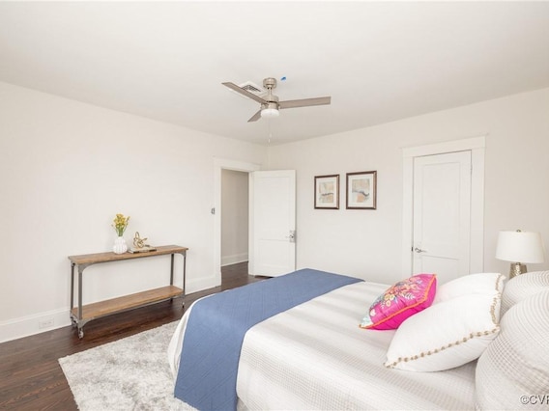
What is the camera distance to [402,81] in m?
2.66

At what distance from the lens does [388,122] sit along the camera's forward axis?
12.9 ft

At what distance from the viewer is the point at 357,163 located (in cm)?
431

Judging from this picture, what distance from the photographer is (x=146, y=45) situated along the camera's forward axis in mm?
2056

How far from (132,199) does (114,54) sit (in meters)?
1.94

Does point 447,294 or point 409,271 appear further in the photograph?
point 409,271

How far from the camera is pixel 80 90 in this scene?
2843mm

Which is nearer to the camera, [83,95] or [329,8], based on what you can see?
[329,8]

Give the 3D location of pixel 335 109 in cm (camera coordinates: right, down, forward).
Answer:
(76, -119, 341)

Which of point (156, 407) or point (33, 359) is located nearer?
point (156, 407)

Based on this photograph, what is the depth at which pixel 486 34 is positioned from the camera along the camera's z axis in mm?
1932

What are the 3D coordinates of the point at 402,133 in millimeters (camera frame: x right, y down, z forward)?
(1765, -995, 3827)

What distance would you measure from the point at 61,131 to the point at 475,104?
4.75 m

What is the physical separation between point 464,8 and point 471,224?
2432 mm

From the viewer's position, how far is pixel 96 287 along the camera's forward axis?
3322 millimetres

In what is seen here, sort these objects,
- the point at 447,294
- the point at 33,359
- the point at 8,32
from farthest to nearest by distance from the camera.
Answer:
the point at 33,359, the point at 8,32, the point at 447,294

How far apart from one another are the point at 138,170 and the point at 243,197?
3.48 meters

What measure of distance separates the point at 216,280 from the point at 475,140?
4.13m

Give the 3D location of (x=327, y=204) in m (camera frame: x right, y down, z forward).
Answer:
(0.88, -0.03, 4.63)

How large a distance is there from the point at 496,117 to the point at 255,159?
11.7ft

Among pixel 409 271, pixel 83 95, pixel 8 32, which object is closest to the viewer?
pixel 8 32

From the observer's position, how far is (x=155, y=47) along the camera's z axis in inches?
81.9

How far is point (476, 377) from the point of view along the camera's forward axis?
102cm
